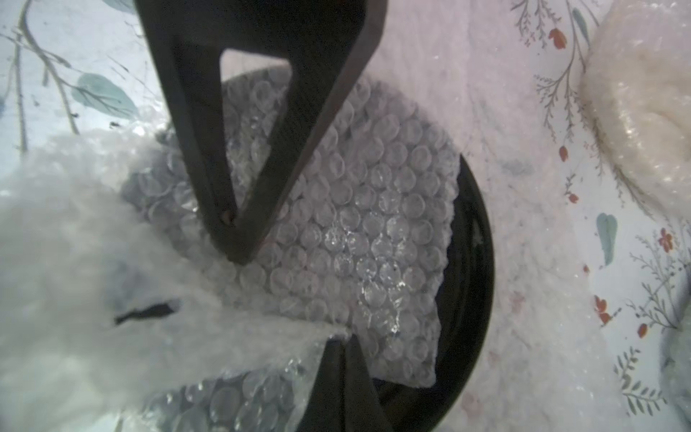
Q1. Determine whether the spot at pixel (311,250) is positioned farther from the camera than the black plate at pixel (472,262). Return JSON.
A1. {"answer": false}

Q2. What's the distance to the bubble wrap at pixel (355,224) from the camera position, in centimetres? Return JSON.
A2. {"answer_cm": 10.9}

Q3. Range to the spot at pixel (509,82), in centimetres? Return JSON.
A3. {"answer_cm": 15.7}

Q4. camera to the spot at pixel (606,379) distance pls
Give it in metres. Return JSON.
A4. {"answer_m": 0.142}

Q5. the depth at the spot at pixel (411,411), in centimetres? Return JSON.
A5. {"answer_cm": 11.4}

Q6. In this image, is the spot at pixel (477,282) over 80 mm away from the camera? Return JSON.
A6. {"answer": true}

